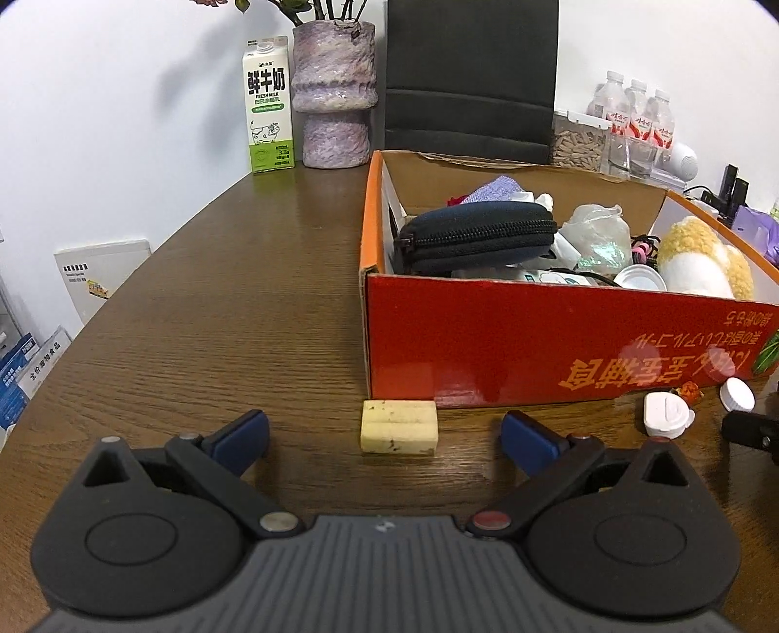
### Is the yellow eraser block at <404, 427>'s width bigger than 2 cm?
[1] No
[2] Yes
[2]

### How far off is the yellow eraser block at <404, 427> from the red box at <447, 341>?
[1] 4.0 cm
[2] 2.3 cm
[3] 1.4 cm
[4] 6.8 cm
[1]

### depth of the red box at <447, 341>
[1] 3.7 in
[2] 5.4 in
[2]

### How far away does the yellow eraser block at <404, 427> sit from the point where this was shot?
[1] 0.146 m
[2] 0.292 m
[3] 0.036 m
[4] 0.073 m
[1]

